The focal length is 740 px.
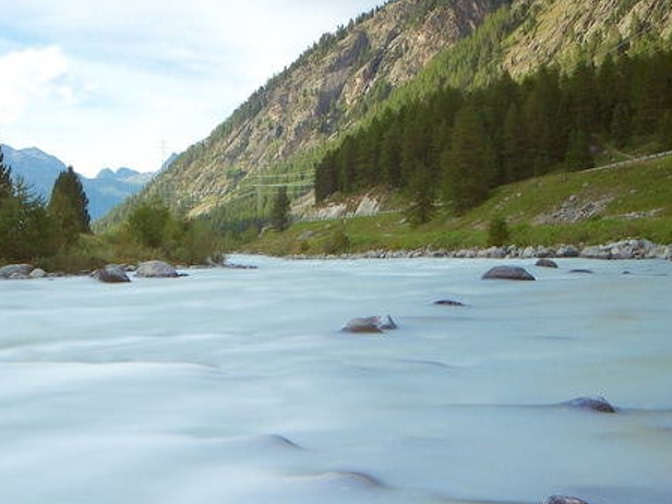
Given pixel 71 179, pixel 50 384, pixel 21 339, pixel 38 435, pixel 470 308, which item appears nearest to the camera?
pixel 38 435

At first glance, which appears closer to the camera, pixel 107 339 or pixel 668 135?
pixel 107 339

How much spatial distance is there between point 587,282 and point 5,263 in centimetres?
2444

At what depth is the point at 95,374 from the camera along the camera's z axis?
28.9 feet

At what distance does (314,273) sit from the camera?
34913mm

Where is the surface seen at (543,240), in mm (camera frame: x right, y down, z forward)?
(14373, -858, 54401)

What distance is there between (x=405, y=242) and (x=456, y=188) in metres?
13.6

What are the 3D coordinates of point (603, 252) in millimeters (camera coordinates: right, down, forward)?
(14292, -17, 42289)

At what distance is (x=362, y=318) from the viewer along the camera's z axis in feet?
42.7

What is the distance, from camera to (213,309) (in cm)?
1712

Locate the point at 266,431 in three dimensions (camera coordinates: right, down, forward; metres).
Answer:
(-0.59, 1.47, 6.12)

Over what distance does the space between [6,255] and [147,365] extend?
26462 millimetres

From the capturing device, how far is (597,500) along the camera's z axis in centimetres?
446

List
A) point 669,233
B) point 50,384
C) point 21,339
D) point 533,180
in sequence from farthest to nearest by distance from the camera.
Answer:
point 533,180, point 669,233, point 21,339, point 50,384

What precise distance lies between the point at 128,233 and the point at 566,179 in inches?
1812

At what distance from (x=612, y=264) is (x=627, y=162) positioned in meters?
42.4

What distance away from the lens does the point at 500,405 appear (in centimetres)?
711

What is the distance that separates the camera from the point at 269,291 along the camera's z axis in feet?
74.8

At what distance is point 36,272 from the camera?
31.0 meters

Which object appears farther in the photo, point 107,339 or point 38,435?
point 107,339

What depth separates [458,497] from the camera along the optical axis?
4512 millimetres

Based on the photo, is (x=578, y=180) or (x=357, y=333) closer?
(x=357, y=333)

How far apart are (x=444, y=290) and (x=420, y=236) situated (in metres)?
51.5
